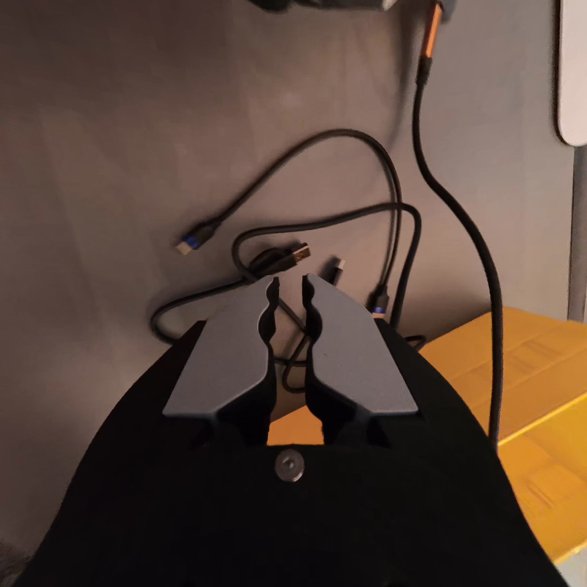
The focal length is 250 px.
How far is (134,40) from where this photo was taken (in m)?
0.128

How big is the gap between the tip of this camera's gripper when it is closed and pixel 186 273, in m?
0.078

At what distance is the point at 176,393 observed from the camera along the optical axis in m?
0.069

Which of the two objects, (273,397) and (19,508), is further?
(19,508)

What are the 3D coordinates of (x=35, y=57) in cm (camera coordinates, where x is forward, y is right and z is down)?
(12.2, -12.7, -11.7)

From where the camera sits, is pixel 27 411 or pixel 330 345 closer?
pixel 330 345

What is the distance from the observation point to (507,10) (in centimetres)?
16.5

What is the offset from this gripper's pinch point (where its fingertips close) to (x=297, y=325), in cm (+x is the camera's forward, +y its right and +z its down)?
(5.9, 0.4, 3.3)

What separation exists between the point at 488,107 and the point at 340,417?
245 millimetres

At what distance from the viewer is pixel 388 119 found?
6.68 inches

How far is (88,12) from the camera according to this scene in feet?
0.397

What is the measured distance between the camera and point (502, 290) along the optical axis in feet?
0.806

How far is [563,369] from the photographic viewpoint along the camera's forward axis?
0.165 meters

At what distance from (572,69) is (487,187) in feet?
0.313

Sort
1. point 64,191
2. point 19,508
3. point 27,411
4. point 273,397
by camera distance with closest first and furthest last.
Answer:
point 273,397, point 64,191, point 27,411, point 19,508

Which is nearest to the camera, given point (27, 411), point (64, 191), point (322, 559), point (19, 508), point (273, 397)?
point (322, 559)

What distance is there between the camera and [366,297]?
0.695 ft

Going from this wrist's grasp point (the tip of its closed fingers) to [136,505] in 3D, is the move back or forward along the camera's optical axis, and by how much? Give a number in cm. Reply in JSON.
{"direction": "back", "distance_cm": 10.1}

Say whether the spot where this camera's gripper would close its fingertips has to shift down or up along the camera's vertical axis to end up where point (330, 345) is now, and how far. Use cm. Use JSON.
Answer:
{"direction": "down", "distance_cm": 2.4}

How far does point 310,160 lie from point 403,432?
164mm

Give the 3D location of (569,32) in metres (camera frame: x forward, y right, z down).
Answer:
(0.175, 0.196, -0.185)

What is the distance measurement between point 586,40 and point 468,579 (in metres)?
0.329

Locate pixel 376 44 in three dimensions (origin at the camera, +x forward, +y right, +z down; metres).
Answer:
(0.154, 0.052, -0.156)

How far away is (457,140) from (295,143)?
12.6 centimetres

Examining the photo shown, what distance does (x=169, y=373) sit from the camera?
75 mm

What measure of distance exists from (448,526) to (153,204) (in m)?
0.186

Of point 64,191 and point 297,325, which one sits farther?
point 297,325
